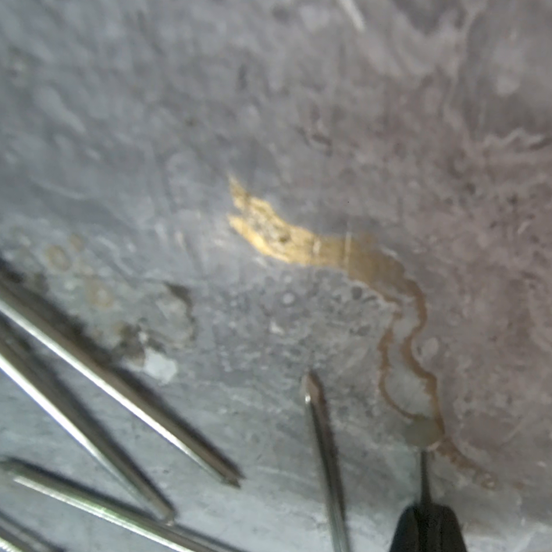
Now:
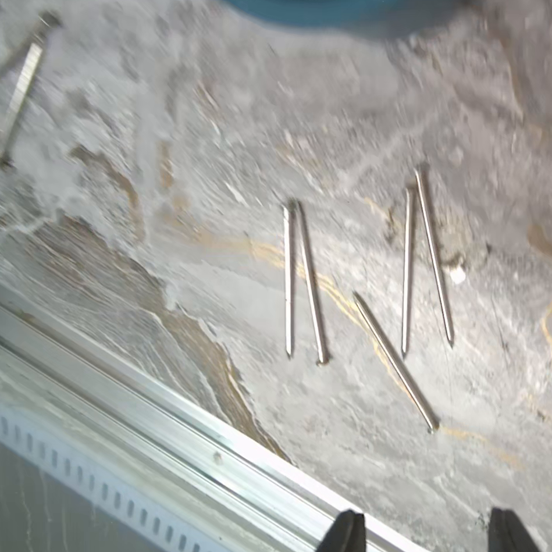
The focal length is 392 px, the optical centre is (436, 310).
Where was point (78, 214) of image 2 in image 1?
out of view
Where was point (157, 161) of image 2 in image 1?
out of view
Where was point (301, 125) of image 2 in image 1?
out of view
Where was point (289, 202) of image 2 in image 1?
out of view
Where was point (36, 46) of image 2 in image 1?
out of view
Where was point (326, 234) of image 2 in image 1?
out of view
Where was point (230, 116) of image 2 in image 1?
out of view
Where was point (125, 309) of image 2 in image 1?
out of view
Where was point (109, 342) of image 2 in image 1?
out of view
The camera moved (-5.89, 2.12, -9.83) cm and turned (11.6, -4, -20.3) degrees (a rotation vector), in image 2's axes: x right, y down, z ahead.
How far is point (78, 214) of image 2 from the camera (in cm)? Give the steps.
Same point in image 1: out of view, so can't triangulate
Depth by eye ~ 21.1 cm
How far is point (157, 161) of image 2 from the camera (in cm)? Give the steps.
Same point in image 1: out of view, so can't triangulate
Depth by eye ~ 19.1 cm
